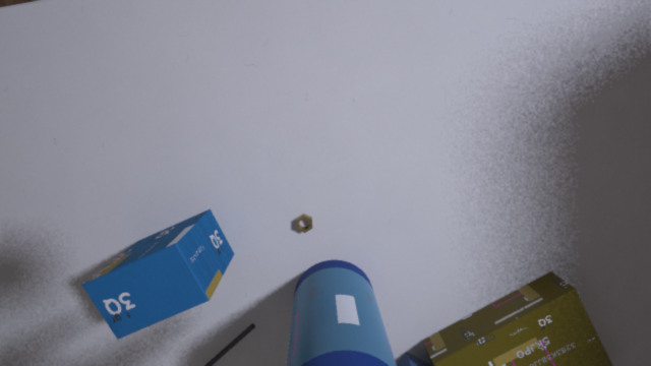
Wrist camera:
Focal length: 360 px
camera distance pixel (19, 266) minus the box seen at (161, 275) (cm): 7.4
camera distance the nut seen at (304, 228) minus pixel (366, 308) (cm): 5.2
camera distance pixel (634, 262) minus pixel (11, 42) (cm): 5.2
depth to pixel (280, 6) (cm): 26.1
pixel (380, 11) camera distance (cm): 26.4
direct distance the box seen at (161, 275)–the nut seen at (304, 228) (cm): 11.3
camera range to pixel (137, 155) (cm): 28.2
